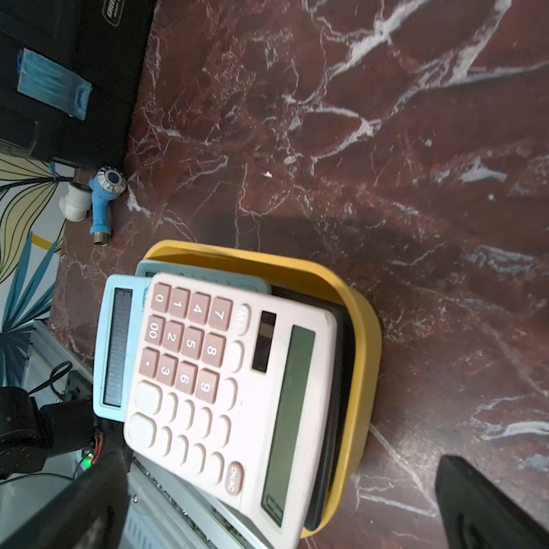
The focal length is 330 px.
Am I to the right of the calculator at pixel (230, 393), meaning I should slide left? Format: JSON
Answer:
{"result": true}
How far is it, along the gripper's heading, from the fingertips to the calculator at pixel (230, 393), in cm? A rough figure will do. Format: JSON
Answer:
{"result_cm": 9}
